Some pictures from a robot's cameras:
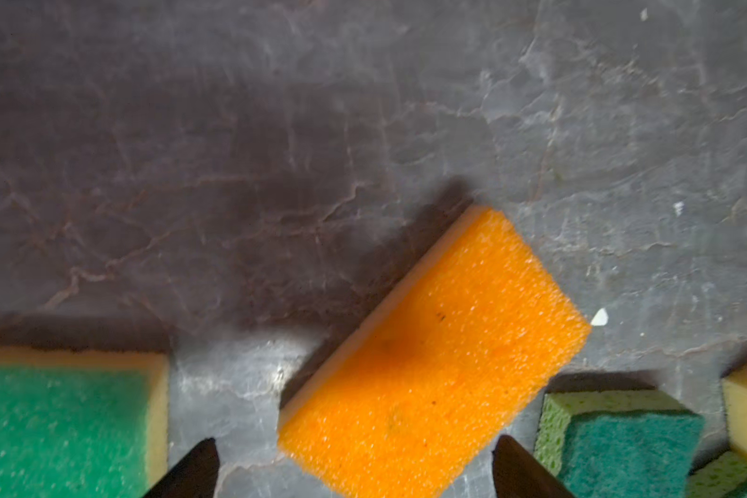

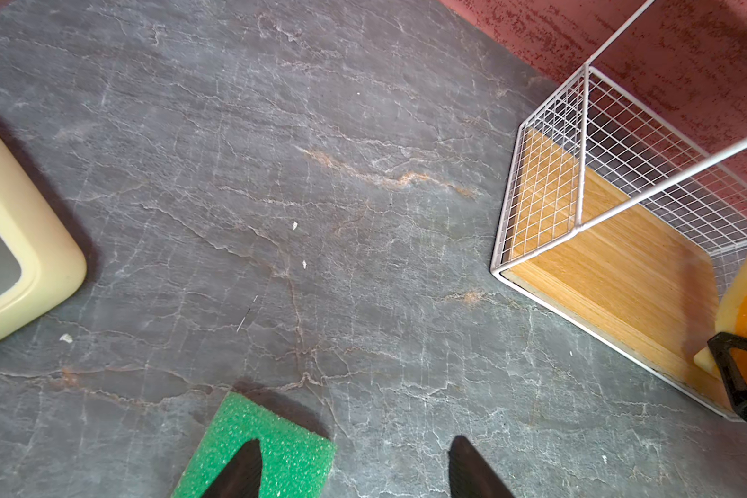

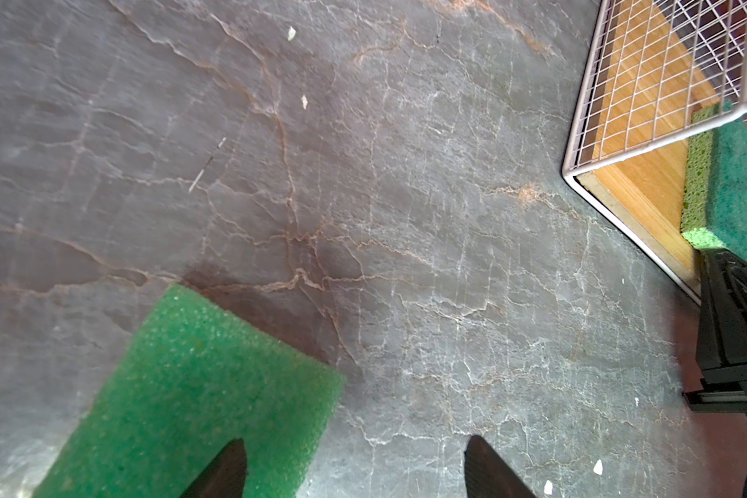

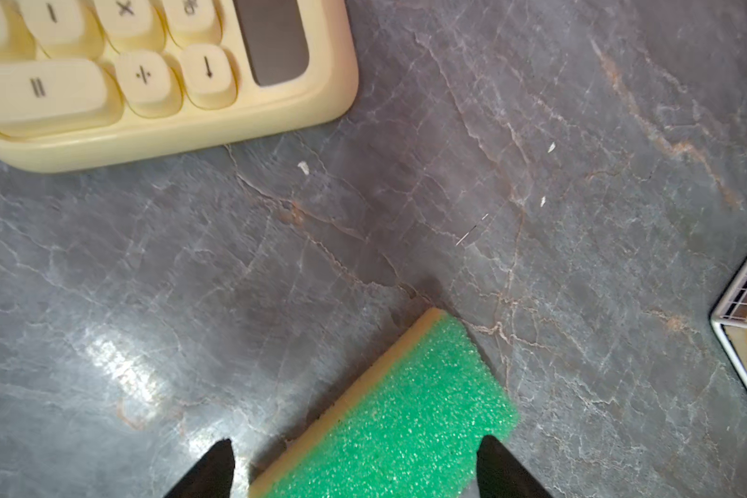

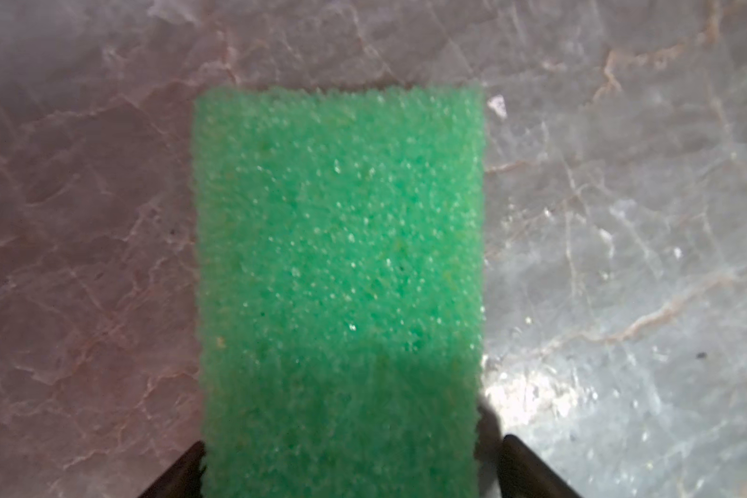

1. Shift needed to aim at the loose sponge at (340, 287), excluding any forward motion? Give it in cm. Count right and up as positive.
-0.3, 4.5
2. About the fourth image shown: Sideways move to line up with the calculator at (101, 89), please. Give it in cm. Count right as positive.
-7.7
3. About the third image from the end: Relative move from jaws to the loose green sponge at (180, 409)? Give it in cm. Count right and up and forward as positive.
-5.2, 1.1, 0.8
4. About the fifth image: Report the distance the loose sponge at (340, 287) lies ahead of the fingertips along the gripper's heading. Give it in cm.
1.5
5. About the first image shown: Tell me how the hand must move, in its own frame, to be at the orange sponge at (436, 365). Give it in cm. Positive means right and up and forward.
3.3, 0.0, 3.6
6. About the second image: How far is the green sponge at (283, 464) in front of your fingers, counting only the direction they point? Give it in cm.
4.8
